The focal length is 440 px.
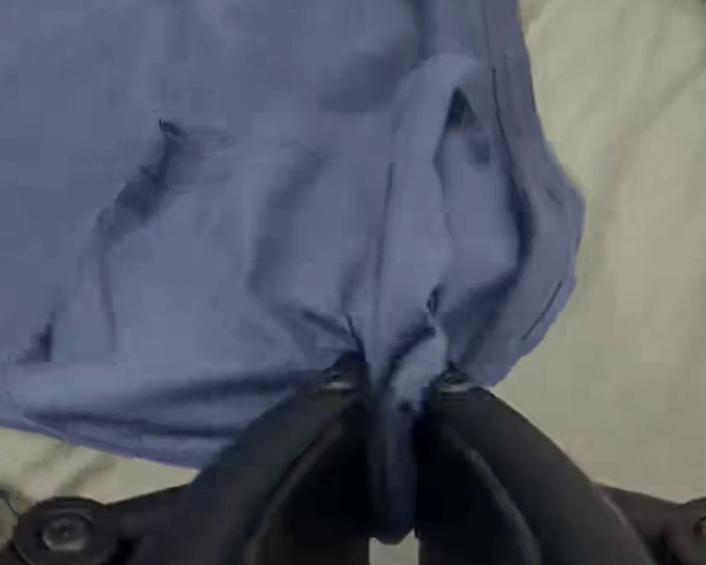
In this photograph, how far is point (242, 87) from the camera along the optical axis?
0.206 meters

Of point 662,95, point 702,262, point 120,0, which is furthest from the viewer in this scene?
point 120,0

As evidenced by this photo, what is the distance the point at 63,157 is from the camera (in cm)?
20.9

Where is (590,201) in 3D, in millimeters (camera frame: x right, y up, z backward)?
(96, 29, -161)

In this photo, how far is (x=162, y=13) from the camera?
0.232 metres

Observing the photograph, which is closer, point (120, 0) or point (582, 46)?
point (582, 46)

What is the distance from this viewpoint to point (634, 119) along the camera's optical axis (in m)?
0.166

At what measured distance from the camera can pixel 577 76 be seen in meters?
0.176

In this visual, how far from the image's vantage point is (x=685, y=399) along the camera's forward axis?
0.134 meters

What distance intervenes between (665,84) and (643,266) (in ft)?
0.329

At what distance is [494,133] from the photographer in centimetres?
15.0

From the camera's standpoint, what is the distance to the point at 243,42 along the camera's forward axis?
21.5cm

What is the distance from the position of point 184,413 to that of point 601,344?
5.85 inches

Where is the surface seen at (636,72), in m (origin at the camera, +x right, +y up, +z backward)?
(0.141, 0.096, -0.171)

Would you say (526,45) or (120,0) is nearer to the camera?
(526,45)

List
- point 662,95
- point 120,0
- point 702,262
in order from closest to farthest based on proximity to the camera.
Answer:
1. point 702,262
2. point 662,95
3. point 120,0

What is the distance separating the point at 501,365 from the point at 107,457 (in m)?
0.149

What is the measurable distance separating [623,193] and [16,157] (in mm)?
321

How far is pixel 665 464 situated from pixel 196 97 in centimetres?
26.7

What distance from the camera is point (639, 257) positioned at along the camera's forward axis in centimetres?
15.1

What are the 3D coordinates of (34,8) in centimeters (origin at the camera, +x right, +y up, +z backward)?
(-29.1, 21.4, -27.3)

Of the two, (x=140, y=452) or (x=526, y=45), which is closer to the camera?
(x=140, y=452)

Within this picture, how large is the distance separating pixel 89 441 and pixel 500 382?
15.4 centimetres
